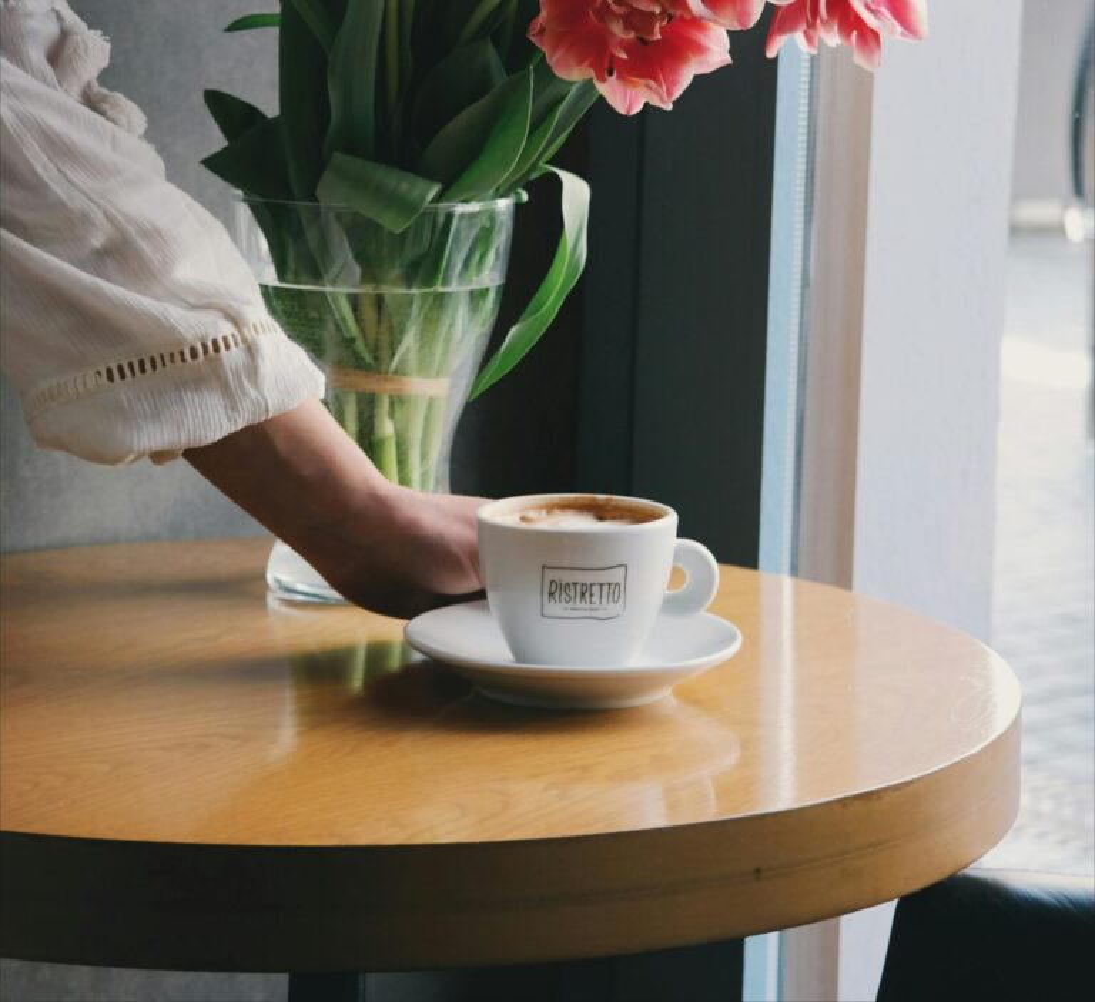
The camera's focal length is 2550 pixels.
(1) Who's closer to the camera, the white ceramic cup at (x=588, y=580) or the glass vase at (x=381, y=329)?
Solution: The white ceramic cup.
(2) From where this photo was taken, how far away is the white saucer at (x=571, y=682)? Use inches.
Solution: 46.3 in.
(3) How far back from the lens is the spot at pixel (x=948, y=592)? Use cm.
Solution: 170.0 cm.
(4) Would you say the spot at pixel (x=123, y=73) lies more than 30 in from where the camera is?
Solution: Yes.
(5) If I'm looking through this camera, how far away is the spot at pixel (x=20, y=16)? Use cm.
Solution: 135.6 cm.
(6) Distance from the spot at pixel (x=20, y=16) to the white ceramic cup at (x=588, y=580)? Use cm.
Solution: 45.3 cm.
